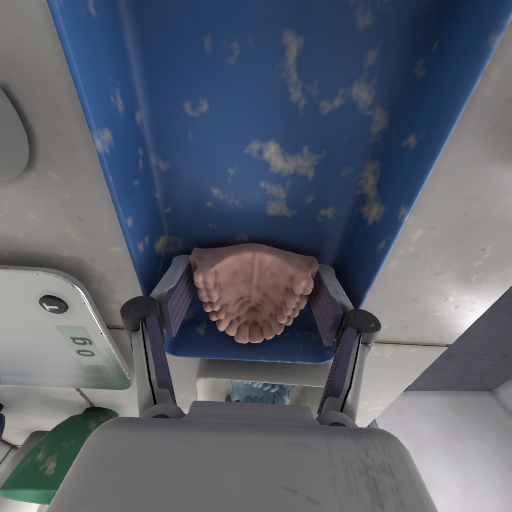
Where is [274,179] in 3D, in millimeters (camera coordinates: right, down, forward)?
(10, -42, 117)

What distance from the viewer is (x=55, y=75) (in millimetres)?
95

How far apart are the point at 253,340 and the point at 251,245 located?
62mm

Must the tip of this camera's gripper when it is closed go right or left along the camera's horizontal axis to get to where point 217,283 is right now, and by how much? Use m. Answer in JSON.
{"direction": "left", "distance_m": 0.020}

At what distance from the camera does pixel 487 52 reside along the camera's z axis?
0.061 metres

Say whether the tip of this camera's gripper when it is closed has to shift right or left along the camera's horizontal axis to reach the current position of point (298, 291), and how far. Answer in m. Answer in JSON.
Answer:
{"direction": "right", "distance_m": 0.025}

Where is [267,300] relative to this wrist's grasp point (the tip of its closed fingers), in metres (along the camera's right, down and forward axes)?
(0.009, 0.012, 0.003)

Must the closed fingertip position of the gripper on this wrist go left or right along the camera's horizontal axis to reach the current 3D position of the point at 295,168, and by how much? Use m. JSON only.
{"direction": "right", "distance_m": 0.023}

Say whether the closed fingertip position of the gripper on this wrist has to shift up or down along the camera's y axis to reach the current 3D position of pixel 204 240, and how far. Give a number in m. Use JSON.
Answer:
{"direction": "up", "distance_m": 0.027}

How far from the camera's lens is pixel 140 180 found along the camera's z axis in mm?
103

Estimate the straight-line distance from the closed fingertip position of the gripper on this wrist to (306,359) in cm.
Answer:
7.5

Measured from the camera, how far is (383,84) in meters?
0.093

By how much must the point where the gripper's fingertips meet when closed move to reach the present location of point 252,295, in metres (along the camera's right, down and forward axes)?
(0.000, 0.009, 0.003)

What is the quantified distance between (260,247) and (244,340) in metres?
0.061

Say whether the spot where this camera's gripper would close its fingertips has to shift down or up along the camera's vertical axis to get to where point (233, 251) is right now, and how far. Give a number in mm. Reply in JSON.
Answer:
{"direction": "up", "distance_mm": 19}

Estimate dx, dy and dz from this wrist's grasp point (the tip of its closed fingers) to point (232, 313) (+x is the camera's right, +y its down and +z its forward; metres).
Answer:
(-0.013, 0.021, 0.003)

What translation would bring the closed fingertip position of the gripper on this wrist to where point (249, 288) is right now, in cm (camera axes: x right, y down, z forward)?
(-0.2, 0.4, 0.0)

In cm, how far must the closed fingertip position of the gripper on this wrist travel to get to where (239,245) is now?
2.6

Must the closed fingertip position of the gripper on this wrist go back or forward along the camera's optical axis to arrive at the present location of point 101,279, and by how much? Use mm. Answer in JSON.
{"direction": "forward", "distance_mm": 30}

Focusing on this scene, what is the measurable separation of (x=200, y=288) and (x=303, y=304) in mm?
59
